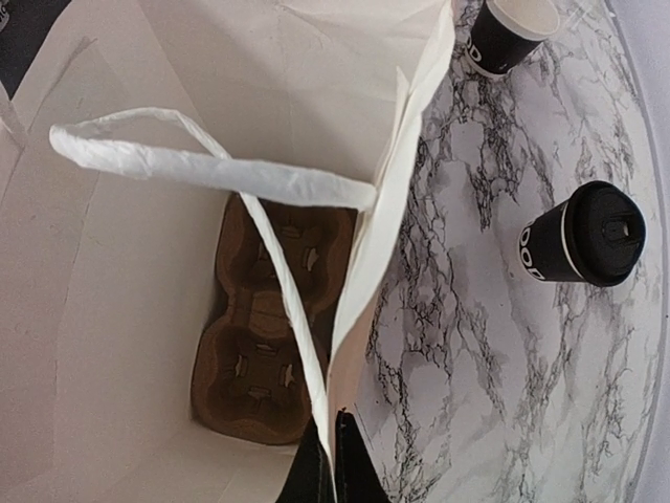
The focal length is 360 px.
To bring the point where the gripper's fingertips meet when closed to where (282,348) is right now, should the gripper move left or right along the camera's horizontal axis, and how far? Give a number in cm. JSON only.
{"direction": "left", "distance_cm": 4.0}

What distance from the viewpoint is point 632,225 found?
22.6 centimetres

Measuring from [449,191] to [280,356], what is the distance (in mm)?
230

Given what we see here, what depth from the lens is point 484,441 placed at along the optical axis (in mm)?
313

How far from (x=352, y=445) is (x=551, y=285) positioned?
1.176 ft

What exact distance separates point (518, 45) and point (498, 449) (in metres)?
0.424

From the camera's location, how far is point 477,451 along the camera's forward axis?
1.021 feet

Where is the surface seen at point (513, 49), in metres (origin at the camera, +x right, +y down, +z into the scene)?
(0.200, -0.213, 0.311)

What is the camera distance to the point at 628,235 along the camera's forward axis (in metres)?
0.228

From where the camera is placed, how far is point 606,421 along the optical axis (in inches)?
12.60

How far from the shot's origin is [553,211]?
0.281 metres

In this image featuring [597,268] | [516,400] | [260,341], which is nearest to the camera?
[597,268]

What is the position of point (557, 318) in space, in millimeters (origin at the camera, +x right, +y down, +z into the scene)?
(254, 76, 337)

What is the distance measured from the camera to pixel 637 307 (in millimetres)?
344

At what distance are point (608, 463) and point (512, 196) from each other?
1.241ft

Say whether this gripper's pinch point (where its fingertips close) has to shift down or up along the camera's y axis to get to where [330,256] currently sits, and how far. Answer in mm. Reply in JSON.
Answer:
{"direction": "up", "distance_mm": 46}

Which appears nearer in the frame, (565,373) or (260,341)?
(260,341)

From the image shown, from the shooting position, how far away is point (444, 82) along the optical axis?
14.66 inches

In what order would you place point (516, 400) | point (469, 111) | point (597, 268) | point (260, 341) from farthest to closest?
point (469, 111) → point (516, 400) → point (260, 341) → point (597, 268)

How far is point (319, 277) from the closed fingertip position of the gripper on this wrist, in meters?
0.226

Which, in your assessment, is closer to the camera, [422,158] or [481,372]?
[481,372]

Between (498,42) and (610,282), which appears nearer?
(610,282)

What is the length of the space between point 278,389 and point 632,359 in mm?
439

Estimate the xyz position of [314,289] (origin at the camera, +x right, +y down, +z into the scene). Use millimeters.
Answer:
(-10, 36, 318)

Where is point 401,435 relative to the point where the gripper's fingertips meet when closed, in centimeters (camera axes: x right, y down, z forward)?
(7.1, 12.7, 21.8)

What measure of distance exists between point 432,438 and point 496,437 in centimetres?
7.4

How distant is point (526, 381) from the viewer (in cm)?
32.4
